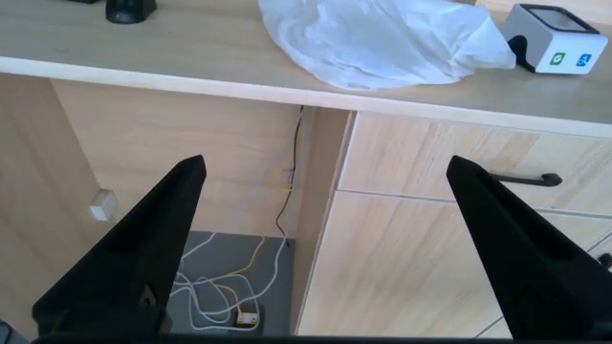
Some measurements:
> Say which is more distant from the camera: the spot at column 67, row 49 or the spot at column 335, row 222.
spot at column 335, row 222
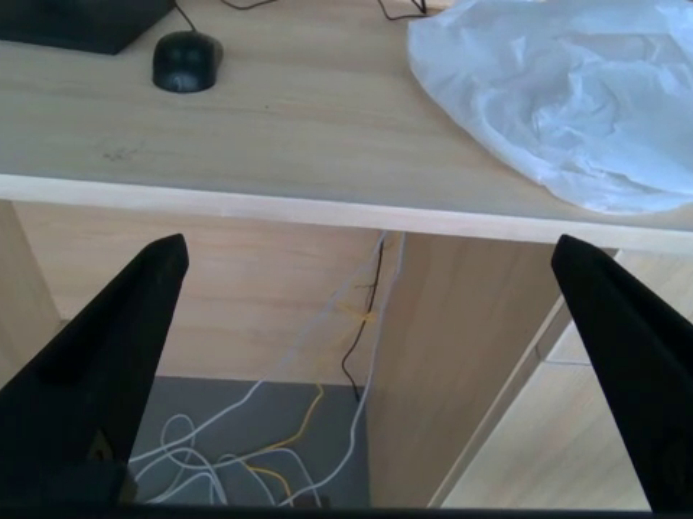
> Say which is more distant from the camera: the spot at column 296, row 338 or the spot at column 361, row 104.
spot at column 296, row 338
